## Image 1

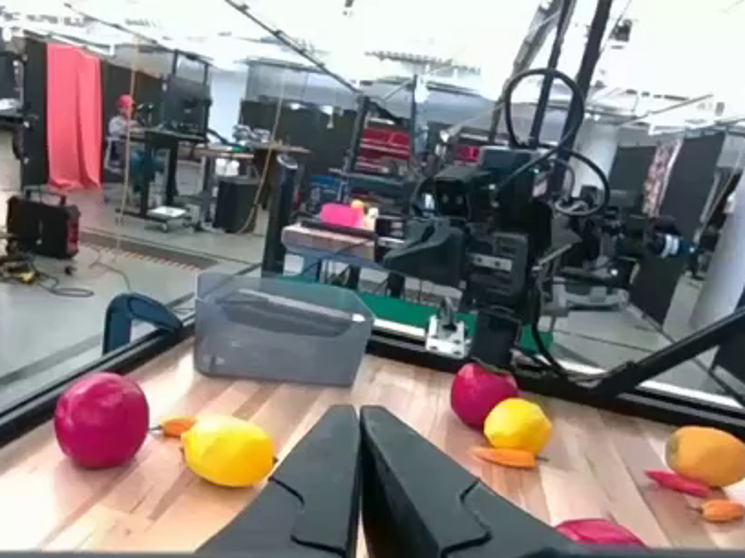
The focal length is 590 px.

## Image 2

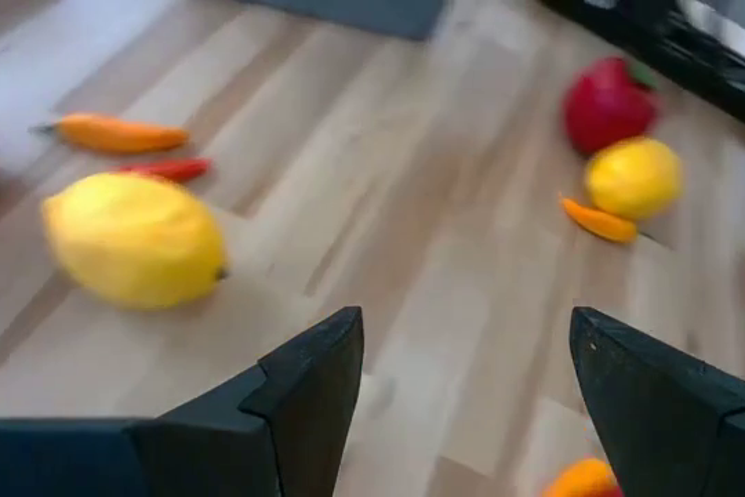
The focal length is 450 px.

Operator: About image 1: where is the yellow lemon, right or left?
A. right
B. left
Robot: B.
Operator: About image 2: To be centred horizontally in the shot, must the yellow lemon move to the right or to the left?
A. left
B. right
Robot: B.
